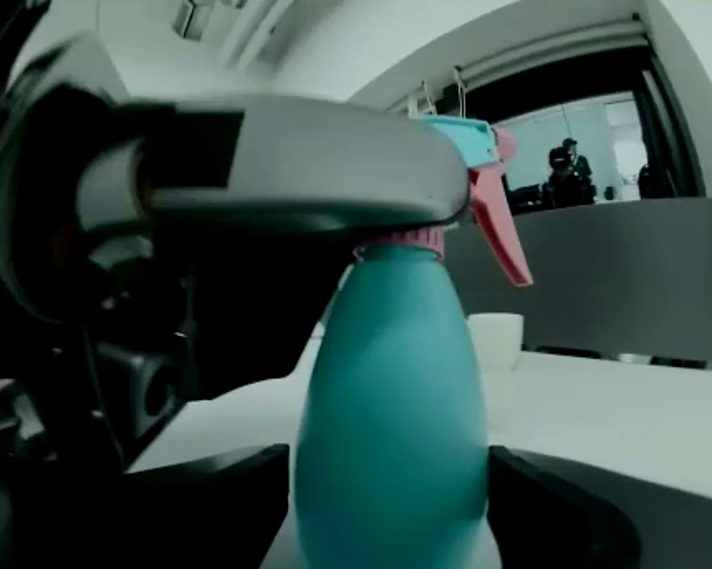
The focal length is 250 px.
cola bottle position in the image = no cola bottle in view
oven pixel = oven not found
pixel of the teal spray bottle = (391, 430)
